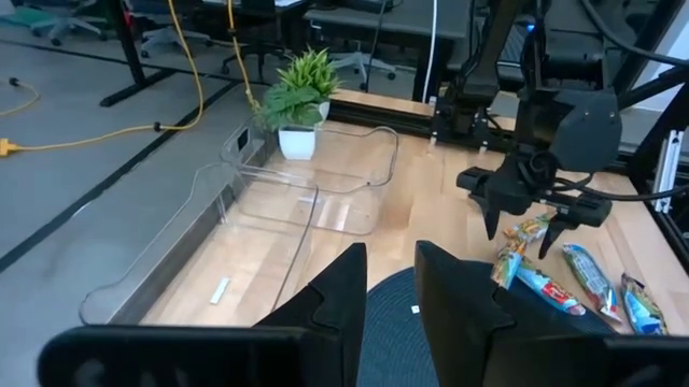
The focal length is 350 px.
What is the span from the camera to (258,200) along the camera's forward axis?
59.4 centimetres

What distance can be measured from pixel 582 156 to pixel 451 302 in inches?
13.89

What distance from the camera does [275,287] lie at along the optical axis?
0.465m

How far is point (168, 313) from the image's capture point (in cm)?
42.5

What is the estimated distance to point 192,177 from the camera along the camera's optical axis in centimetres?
200.8

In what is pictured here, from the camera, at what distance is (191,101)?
2.742 metres

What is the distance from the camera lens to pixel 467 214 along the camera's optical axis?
0.602 m

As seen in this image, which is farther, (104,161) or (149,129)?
(149,129)

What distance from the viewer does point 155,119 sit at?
8.150 feet

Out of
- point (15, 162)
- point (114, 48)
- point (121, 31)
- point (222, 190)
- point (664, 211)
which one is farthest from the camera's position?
point (114, 48)

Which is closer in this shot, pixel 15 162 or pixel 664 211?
pixel 664 211

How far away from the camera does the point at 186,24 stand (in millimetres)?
3359

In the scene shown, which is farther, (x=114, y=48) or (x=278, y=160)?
(x=114, y=48)

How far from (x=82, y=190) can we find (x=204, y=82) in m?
1.529

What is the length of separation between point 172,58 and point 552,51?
12.252ft

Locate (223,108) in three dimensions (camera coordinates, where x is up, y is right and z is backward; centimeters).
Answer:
(69.1, -96.0, -268.7)

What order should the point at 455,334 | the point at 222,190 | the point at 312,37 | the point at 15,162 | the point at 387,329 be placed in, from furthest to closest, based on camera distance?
the point at 15,162
the point at 312,37
the point at 222,190
the point at 387,329
the point at 455,334

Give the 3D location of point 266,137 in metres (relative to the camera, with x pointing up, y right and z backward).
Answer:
(0.117, -0.158, -0.677)

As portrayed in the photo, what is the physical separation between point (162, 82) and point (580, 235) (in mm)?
3278

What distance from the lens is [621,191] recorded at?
2.225 feet

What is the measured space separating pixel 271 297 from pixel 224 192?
0.680 ft

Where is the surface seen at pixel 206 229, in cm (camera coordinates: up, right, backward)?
(-4.9, -21.3, -52.5)

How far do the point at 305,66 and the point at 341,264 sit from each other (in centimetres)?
68.4
